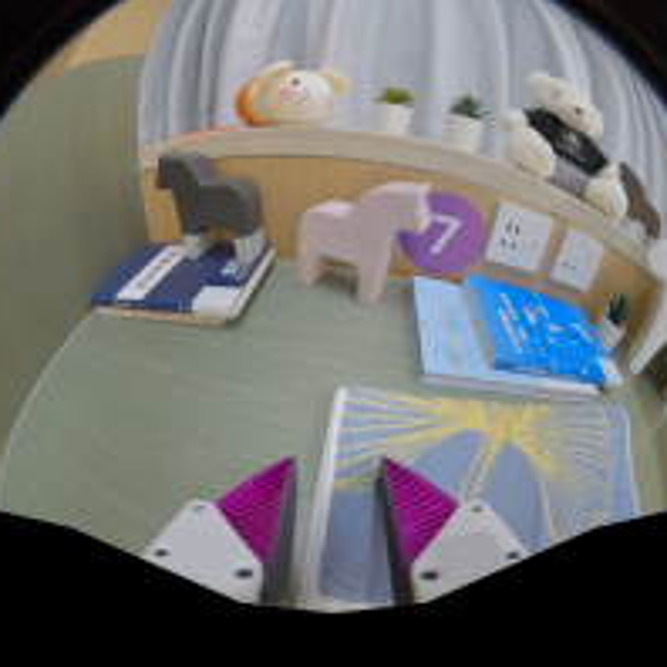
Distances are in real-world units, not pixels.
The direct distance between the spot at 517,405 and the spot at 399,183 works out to 10 inches.
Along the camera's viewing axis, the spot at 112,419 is 8 inches out.
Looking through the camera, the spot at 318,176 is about 13 inches away.
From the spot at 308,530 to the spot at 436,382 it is 7 inches.
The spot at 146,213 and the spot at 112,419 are 14 inches apart.
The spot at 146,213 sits 15 inches from the camera.
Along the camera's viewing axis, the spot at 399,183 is 11 inches out.
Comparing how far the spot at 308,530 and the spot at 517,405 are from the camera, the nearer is the spot at 308,530.
